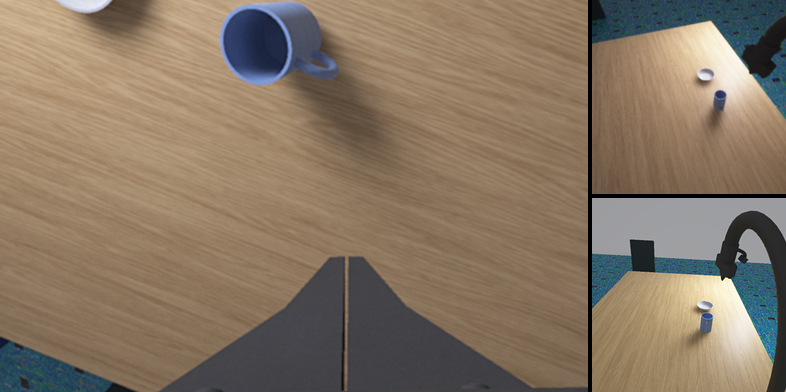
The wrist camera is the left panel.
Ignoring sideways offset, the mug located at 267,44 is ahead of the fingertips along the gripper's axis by 40 cm.
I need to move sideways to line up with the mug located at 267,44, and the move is 9 cm to the left.
